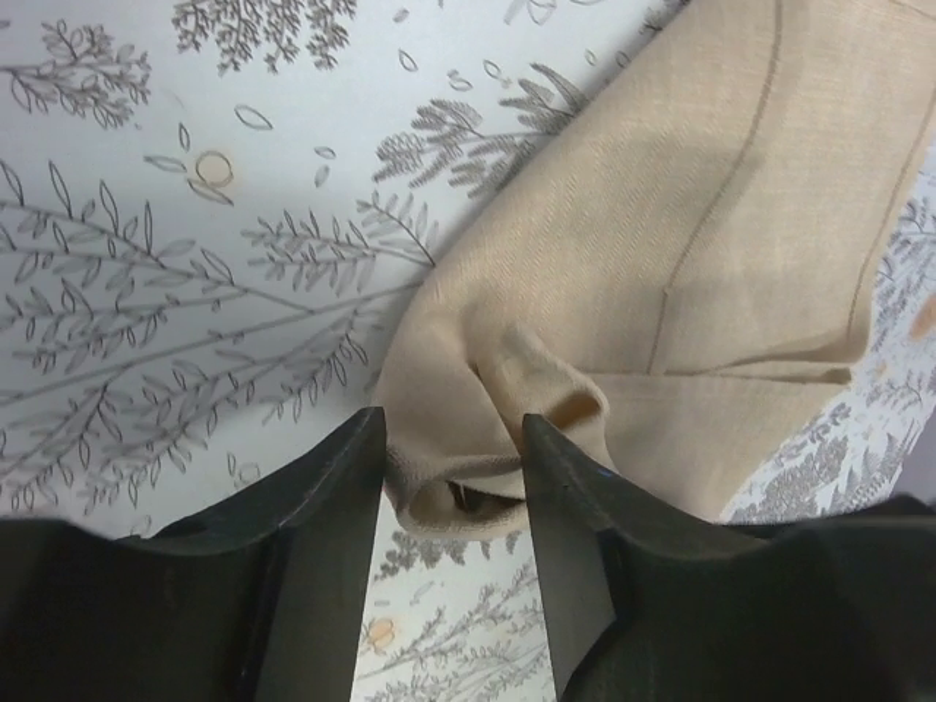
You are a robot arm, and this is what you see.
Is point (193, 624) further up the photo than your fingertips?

no

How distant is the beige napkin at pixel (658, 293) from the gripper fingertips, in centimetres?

10.8

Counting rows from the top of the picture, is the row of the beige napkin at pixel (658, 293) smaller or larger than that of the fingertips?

smaller

